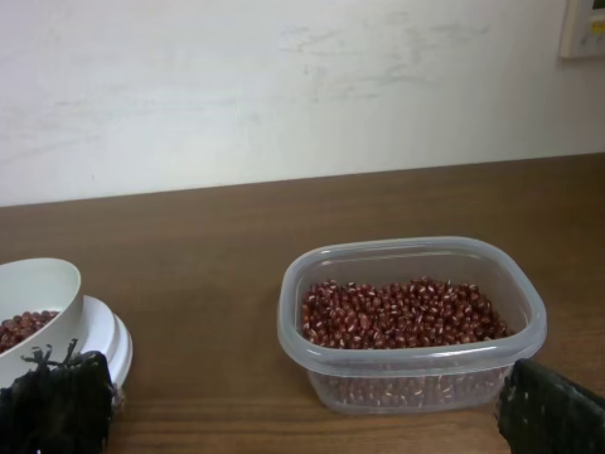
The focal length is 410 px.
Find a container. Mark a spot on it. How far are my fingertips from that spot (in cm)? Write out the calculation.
Where the fingertips would meet: at (312, 376), depth: about 9.5 cm
Container: at (432, 378), depth: about 23.4 cm
Ahead = object depth - fingertip depth = 23.4 - 9.5 = 13.9 cm
Right of the fingertips: about 6.9 cm
Down from the fingertips: about 5.3 cm
Distance = sqrt(ahead^2 + right^2 + down^2) = sqrt(13.9^2 + 6.9^2 + 5.3^2) = 16.4 cm
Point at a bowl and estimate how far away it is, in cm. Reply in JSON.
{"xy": [34, 284], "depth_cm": 32.3}
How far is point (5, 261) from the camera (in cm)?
49.6
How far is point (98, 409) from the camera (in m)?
0.09
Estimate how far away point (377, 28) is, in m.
0.53
